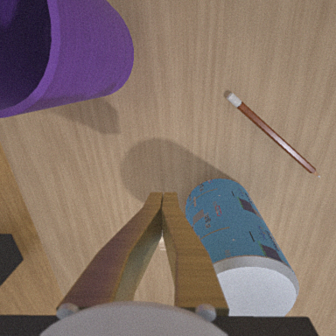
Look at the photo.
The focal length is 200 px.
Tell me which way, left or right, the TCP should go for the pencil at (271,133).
The pencil at (271,133)? right.

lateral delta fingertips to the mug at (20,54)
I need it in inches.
It's 4.0 inches left.

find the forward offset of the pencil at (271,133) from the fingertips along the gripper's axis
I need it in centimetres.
Still 7.9 centimetres.

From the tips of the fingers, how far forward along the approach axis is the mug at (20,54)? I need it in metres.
0.048 metres ahead.

